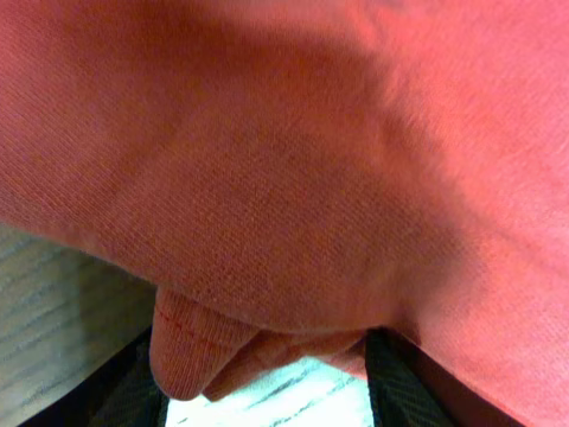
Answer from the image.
the red fabric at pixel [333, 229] left-right relation to gripper - right
the red fabric depth estimate - 2.8 inches
EE-frame vertical error the red fabric - up 1.5 inches
